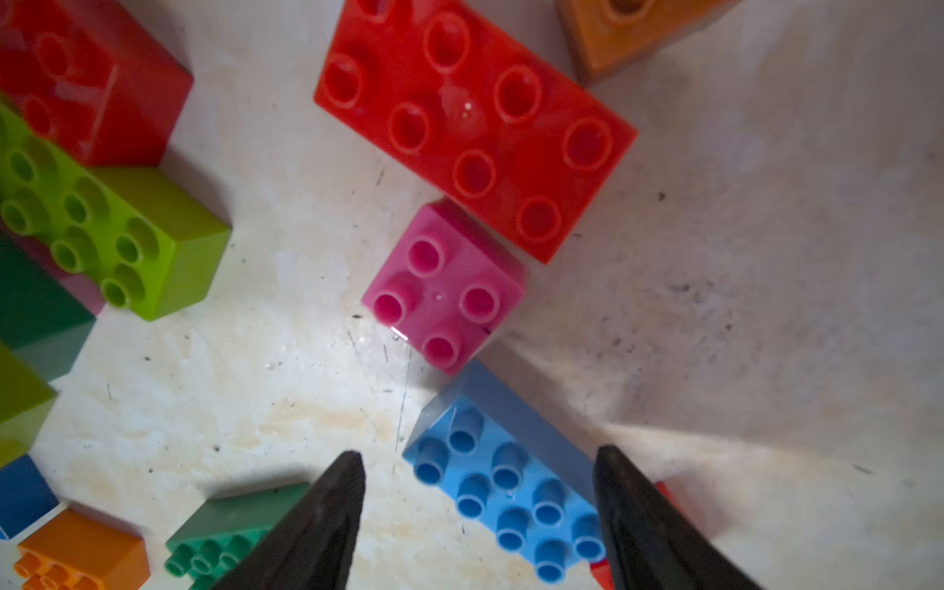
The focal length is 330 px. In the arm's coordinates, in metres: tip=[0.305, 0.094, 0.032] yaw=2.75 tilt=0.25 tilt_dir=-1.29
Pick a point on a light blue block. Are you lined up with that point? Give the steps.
Light blue block: pixel (505, 489)
Spot straight below the gripper: (478, 468)
Gap right in the picture ≈ 0.008 m
Gap up in the picture ≈ -0.002 m
Picture right, in the arm's axes = (cos(yaw), sin(yaw)) = (cos(2.75), sin(2.75)) = (-0.924, 0.382)
Picture up, in the arm's axes = (-sin(yaw), cos(yaw)) = (-0.382, -0.924)
Move = gap right × picture right + gap up × picture up = 0.008 × (-0.924, 0.382) + (-0.002) × (-0.382, -0.924) = (-0.007, 0.005) m
Target = tip + move = (0.305, 0.094) + (-0.007, 0.005) = (0.298, 0.099) m
Length of the move = √((-0.007)² + 0.005²) = 0.009 m
Lined up (within 0.02 m)? 0.009 < 0.02, so yes
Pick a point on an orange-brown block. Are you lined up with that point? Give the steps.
Orange-brown block: pixel (629, 31)
Spot straight below the gripper: (478, 468)
Gap right in the picture ≈ 0.028 m
Gap up in the picture ≈ 0.102 m
Picture right, in the arm's axes = (cos(yaw), sin(yaw)) = (cos(2.75), sin(2.75)) = (-0.924, 0.382)
Picture up, in the arm's axes = (-sin(yaw), cos(yaw)) = (-0.382, -0.924)
Move = gap right × picture right + gap up × picture up = 0.028 × (-0.924, 0.382) + 0.102 × (-0.382, -0.924) = (-0.065, -0.084) m
Target = tip + move = (0.305, 0.094) + (-0.065, -0.084) = (0.240, 0.010) m
Length of the move = √((-0.065)² + (-0.084)²) = 0.106 m
Lined up (within 0.02 m)? 0.106 ≥ 0.02, so no
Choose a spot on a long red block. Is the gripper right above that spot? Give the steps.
Long red block: pixel (475, 118)
Spot straight below the gripper: (478, 468)
Gap right in the picture ≈ 0.000 m
Gap up in the picture ≈ 0.089 m
Picture right, in the arm's axes = (cos(yaw), sin(yaw)) = (cos(2.75), sin(2.75)) = (-0.924, 0.382)
Picture up, in the arm's axes = (-sin(yaw), cos(yaw)) = (-0.382, -0.924)
Move = gap right × picture right + gap up × picture up = 0.000 × (-0.924, 0.382) + 0.089 × (-0.382, -0.924) = (-0.034, -0.082) m
Target = tip + move = (0.305, 0.094) + (-0.034, -0.082) = (0.271, 0.012) m
Length of the move = √((-0.034)² + (-0.082)²) = 0.089 m
Lined up (within 0.02 m)? 0.089 ≥ 0.02, so no
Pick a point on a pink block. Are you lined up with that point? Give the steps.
Pink block: pixel (444, 285)
Spot straight below the gripper: (478, 468)
Gap right in the picture ≈ -0.008 m
Gap up in the picture ≈ 0.054 m
Picture right, in the arm's axes = (cos(yaw), sin(yaw)) = (cos(2.75), sin(2.75)) = (-0.924, 0.382)
Picture up, in the arm's axes = (-sin(yaw), cos(yaw)) = (-0.382, -0.924)
Move = gap right × picture right + gap up × picture up = -0.008 × (-0.924, 0.382) + 0.054 × (-0.382, -0.924) = (-0.013, -0.053) m
Target = tip + move = (0.305, 0.094) + (-0.013, -0.053) = (0.292, 0.041) m
Length of the move = √((-0.013)² + (-0.053)²) = 0.055 m
Lined up (within 0.02 m)? 0.055 ≥ 0.02, so no
